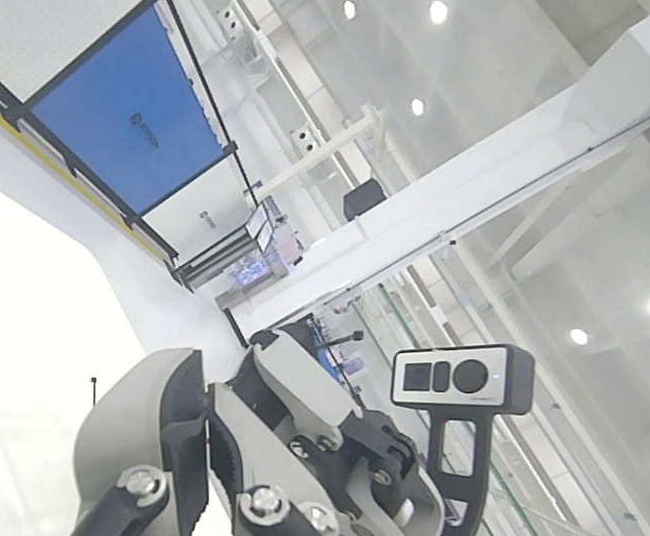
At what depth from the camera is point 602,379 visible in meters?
4.365

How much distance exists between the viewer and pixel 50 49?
2.026 meters

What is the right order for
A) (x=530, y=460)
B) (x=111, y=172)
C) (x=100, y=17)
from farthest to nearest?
(x=530, y=460) > (x=111, y=172) > (x=100, y=17)

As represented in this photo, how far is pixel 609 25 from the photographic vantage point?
327.7cm

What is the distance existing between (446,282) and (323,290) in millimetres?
1896

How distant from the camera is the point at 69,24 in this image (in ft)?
6.572

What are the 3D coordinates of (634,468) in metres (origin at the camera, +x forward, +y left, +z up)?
(4.369, -2.618, -1.723)

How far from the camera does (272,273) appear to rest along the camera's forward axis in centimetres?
403.1

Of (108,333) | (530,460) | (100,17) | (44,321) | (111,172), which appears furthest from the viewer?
(530,460)

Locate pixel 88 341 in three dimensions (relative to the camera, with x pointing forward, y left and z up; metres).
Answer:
(0.510, 0.283, -0.082)

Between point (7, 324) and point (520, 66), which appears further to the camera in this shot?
point (520, 66)

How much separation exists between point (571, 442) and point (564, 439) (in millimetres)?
67

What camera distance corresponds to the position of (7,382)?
0.324 meters

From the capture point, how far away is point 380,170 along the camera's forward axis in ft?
16.473

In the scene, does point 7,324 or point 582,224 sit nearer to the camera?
point 7,324

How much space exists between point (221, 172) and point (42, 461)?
10.996 ft

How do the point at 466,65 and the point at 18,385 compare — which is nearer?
the point at 18,385

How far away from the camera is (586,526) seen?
4798 mm

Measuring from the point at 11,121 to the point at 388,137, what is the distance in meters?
3.672

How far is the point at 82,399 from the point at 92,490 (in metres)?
0.398

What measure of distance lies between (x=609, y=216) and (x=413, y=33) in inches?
81.60

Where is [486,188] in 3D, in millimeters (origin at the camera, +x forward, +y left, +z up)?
(3319, -936, 443)

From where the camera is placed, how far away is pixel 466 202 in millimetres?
3349
